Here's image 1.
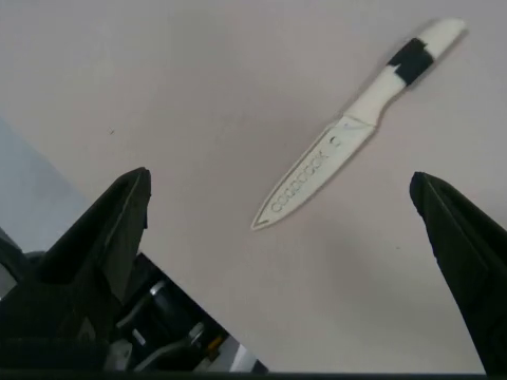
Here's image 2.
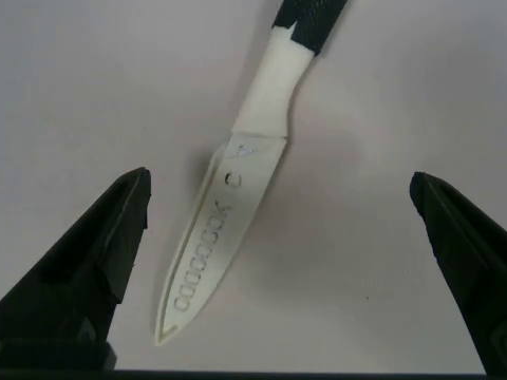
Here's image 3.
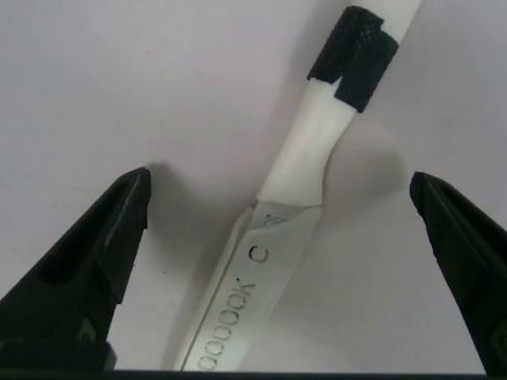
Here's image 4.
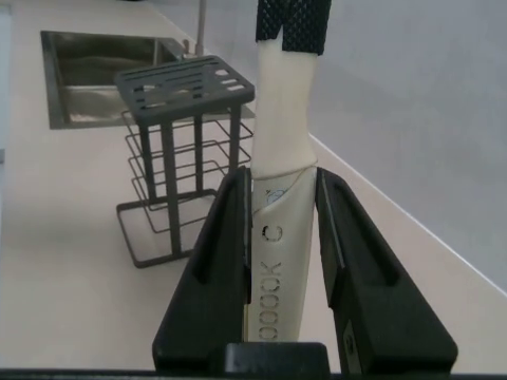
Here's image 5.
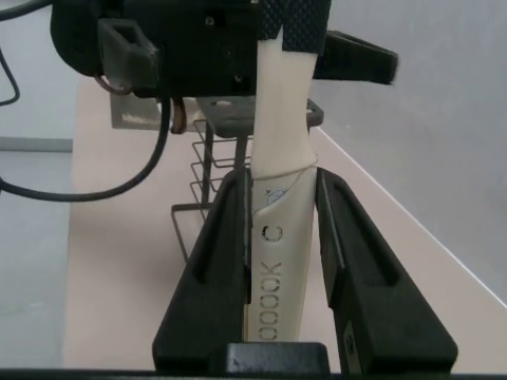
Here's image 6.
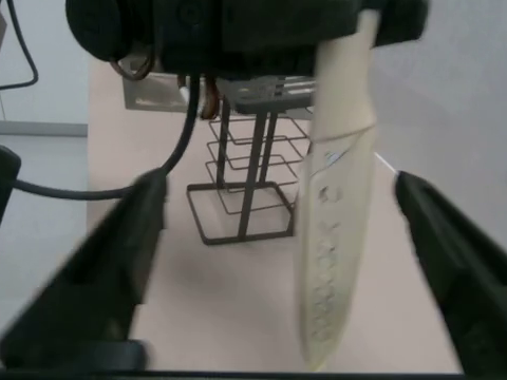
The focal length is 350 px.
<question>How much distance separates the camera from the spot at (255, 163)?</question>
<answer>38.2 centimetres</answer>
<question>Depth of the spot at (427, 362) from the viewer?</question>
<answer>37.9 centimetres</answer>
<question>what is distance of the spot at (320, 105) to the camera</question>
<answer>12.5 centimetres</answer>
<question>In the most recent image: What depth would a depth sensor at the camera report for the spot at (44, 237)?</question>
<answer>135.1 centimetres</answer>
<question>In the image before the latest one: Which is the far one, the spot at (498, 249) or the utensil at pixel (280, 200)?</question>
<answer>the spot at (498, 249)</answer>
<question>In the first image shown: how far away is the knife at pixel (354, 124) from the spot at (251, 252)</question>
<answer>11.6 centimetres</answer>
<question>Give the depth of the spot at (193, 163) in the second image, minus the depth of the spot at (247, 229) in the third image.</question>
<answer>2.3 centimetres</answer>
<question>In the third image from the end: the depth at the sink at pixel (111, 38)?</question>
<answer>109.8 centimetres</answer>
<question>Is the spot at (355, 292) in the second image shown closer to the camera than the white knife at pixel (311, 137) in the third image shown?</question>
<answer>no</answer>
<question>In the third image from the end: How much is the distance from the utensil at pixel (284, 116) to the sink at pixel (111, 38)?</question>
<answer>119.1 centimetres</answer>
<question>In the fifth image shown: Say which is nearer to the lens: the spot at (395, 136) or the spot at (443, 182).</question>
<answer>the spot at (443, 182)</answer>
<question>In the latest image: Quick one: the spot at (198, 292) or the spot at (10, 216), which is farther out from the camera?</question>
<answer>the spot at (10, 216)</answer>
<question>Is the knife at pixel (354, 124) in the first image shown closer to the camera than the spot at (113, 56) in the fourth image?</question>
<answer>yes</answer>
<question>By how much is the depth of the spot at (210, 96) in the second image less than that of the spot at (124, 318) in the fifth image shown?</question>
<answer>21.0 centimetres</answer>
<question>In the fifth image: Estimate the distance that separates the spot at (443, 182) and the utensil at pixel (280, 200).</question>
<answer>57.7 centimetres</answer>
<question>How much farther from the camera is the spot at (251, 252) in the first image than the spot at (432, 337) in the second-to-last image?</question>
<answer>18.1 centimetres</answer>
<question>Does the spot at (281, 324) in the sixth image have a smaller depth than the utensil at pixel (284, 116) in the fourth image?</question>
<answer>no</answer>
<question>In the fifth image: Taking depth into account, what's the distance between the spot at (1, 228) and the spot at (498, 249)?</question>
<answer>166.5 centimetres</answer>
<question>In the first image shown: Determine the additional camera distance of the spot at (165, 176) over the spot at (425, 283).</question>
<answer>4.8 centimetres</answer>
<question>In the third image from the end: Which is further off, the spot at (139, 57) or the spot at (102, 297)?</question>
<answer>the spot at (139, 57)</answer>
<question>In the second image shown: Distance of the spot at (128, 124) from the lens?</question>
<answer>14.9 centimetres</answer>
